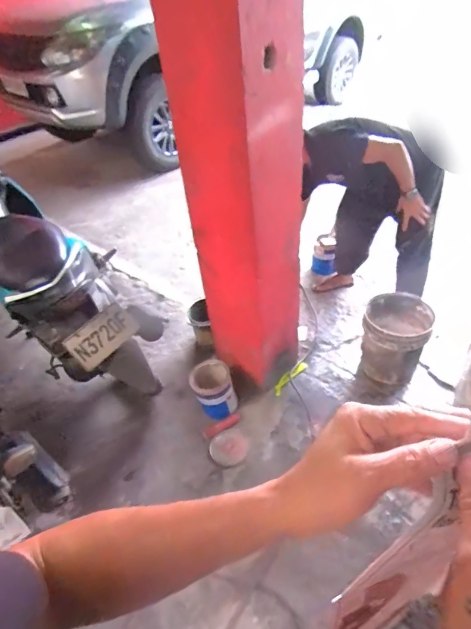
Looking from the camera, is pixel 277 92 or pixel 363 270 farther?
pixel 363 270

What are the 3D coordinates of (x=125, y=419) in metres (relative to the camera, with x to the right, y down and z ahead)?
(-0.459, 0.439, 1.676)

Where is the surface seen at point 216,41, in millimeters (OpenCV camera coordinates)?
(-62, -892, 1329)

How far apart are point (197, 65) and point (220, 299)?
81.7 cm

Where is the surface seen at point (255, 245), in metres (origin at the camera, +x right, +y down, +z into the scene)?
(0.071, -0.247, 1.449)

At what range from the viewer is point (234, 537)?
12.39 inches

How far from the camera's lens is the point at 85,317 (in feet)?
4.492

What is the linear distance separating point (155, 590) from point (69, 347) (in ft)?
3.677

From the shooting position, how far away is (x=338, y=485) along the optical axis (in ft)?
0.887

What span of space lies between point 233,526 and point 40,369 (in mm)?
1807

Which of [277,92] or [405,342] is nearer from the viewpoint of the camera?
[277,92]

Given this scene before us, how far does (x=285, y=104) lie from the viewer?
1044 millimetres

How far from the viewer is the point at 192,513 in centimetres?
33.0

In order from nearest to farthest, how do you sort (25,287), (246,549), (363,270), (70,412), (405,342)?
1. (246,549)
2. (25,287)
3. (405,342)
4. (70,412)
5. (363,270)

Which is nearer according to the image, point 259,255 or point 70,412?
point 259,255

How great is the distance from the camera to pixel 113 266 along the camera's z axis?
2.310 metres

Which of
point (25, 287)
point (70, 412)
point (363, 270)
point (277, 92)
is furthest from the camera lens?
point (363, 270)

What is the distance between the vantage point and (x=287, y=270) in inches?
61.05

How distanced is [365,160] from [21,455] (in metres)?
1.577

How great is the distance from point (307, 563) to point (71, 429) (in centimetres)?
107.0

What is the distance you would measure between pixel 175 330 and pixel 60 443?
0.697 meters

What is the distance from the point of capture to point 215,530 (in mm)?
317

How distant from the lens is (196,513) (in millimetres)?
328
